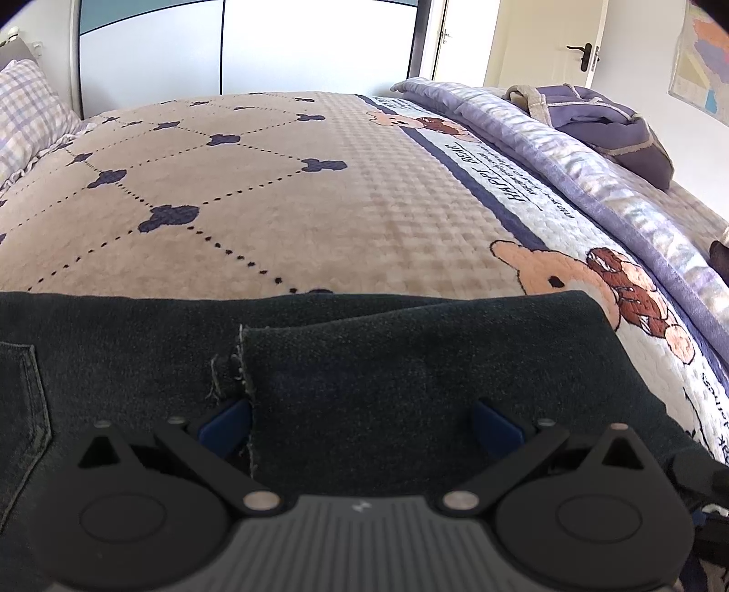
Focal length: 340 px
Input: What is the distance between the camera and the spot at 496,336?
A: 6.1 inches
B: 17.4 inches
C: 10.3 inches
D: 3.6 inches
Output: A
Input: the depth at the spot at 625,300?
A: 9.8 inches
B: 6.6 inches
Output: A
Input: Depth reading at the spot at 296,193?
A: 42.6 inches
B: 7.1 inches
C: 12.9 inches
D: 23.4 inches
Output: C
Input: Pick the farther one: the spot at 131,448 or the spot at 407,293.
A: the spot at 131,448
B: the spot at 407,293
Output: B
Input: Depth of the spot at 438,421 from the viewer?
A: 5.2 inches
B: 7.5 inches
C: 10.7 inches
D: 15.3 inches
Output: A
Input: If I drew a straight line from the spot at 625,300 to the spot at 131,448, how long would it be?
A: 29.7 inches
B: 14.3 inches
Output: B
Input: Please report the distance between the lens and the spot at 396,340.
A: 4.1 inches
B: 5.7 inches
Output: B
Input: how far apart the spot at 296,193 and the spot at 396,340
A: 18.2 inches
B: 9.6 inches
C: 2.6 inches
D: 5.0 inches
Output: B
